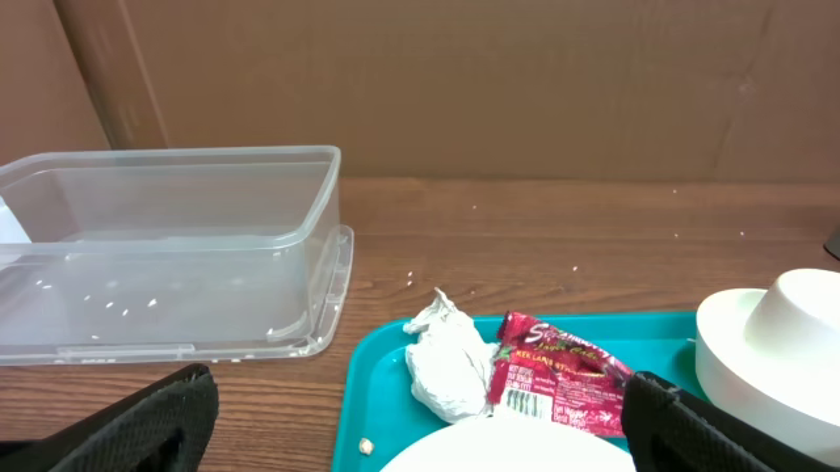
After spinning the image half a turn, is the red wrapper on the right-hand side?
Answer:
no
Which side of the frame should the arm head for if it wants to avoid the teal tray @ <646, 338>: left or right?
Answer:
left
